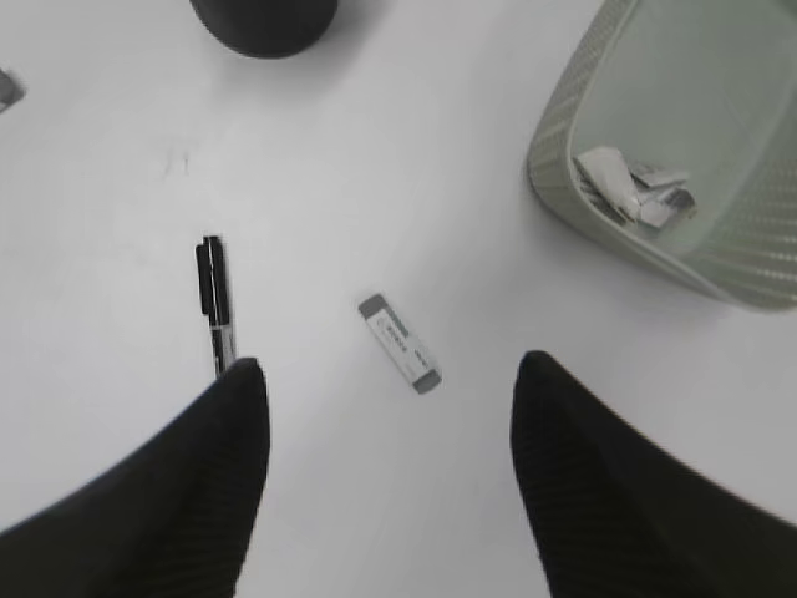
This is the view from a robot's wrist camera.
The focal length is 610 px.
**Question:** the eraser located at (402, 345) how wide
**Answer:** 1.7 centimeters

**Question:** What's the physical length of the eraser located at (402, 345)?
**Answer:** 6.3 centimeters

